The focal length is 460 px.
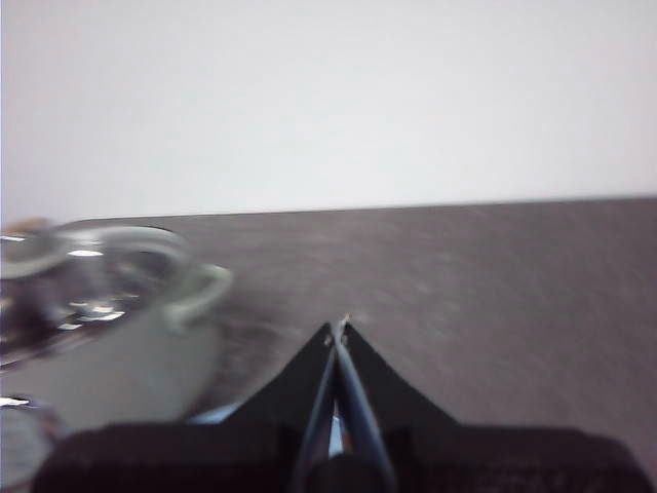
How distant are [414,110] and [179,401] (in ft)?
1.776

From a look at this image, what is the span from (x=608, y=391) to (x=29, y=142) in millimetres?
1073

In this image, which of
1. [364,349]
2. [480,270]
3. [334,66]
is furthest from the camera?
[334,66]

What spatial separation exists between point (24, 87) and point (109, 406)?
815mm

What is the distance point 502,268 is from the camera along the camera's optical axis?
1.837 feet

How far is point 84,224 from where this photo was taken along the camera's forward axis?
3.324 ft

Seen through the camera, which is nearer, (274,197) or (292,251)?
(292,251)

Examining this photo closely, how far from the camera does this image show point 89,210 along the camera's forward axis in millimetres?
1012

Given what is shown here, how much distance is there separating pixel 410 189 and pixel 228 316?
385mm

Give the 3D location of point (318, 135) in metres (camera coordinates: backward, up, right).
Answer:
(-0.784, 0.187, -0.030)

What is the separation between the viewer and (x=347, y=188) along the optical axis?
0.820 meters

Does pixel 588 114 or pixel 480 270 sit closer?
pixel 480 270

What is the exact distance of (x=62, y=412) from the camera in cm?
31.2

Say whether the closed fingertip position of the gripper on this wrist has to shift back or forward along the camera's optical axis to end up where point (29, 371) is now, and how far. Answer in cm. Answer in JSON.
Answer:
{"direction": "forward", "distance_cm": 16.6}

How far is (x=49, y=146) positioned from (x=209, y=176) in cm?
34.8

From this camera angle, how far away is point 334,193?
2.734ft

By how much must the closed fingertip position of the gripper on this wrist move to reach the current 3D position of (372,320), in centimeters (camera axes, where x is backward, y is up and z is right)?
(-37.6, -5.8, 3.9)

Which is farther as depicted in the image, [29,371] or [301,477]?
[29,371]

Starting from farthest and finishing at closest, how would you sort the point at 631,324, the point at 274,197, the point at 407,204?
the point at 274,197 → the point at 407,204 → the point at 631,324

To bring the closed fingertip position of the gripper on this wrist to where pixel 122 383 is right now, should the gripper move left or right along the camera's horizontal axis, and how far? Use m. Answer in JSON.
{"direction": "left", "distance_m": 0.154}

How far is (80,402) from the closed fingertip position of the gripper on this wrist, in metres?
0.267

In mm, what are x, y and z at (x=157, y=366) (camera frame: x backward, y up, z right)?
(-356, -93, -137)

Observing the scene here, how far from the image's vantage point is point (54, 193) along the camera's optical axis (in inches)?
39.68

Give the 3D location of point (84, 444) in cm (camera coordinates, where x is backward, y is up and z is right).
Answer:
(-5.4, -2.3, -2.9)

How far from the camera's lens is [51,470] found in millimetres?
52

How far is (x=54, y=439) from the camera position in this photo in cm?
31.0

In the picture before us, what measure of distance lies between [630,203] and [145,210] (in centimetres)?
88.0
